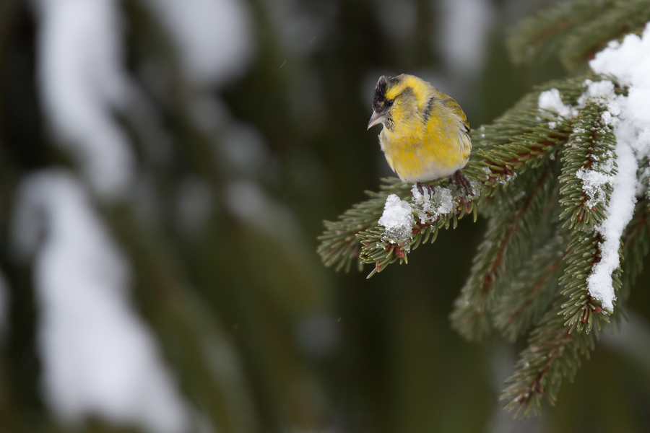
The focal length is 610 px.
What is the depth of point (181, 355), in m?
0.403
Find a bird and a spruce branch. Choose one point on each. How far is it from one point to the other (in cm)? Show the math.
Bird: at (421, 131), depth ≈ 36.1 cm
Spruce branch: at (503, 252), depth ≈ 33.2 cm
Gap in the image plane ≈ 8.0 cm
Depth gap = 36.1 - 33.2 = 2.9 cm
Distance = √(gap in the image plane² + depth gap²) = √(8.0² + 2.9²) = 8.5 cm
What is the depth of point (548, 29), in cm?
42.1
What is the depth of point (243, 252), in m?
0.444
